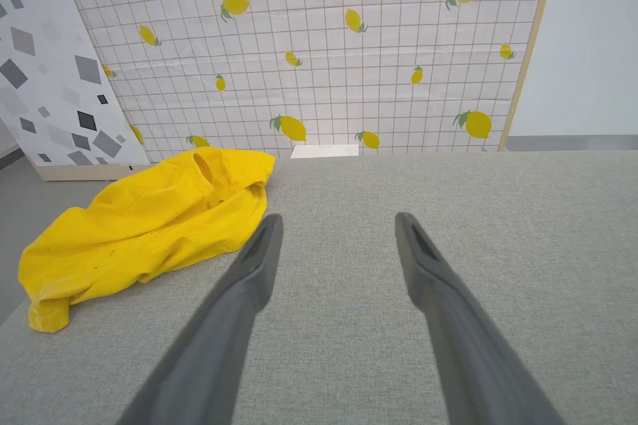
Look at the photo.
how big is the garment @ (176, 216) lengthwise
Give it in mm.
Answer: 279 millimeters.
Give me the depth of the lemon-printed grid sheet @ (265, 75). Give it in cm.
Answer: Depth: 84.5 centimeters.
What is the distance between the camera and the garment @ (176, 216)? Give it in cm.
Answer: Somewhere near 28.8 centimeters.
